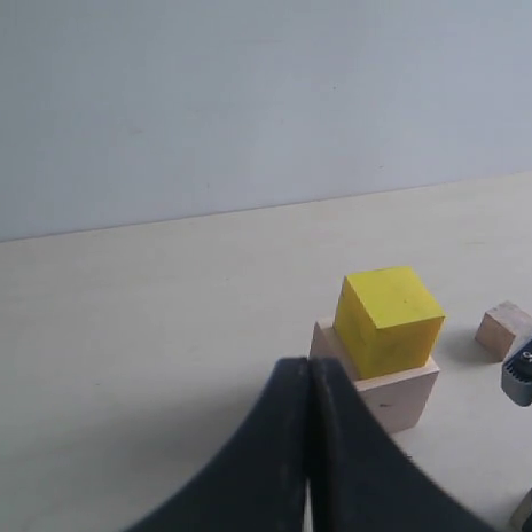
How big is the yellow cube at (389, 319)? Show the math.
Actual span: about 9.0 cm
Endpoints: (336, 331), (441, 308)
Span in the image = sqrt((441 - 336)^2 + (331 - 308)^2) = 107 px
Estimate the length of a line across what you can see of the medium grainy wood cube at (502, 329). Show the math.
Actual span: about 5.5 cm
Endpoints: (486, 349), (521, 309)
Span in the image = sqrt((521 - 486)^2 + (349 - 309)^2) = 53 px
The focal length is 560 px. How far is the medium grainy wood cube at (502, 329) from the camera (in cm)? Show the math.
Distance from the camera = focal length * actual span / span in the image = 560 * 5.5 / 53 = 58.1 cm
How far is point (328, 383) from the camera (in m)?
0.10
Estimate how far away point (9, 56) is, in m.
0.52
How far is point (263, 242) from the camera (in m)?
0.69
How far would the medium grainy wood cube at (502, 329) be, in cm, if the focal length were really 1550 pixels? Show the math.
Distance from the camera = focal length * actual span / span in the image = 1550 * 5.5 / 53 = 160.8 cm
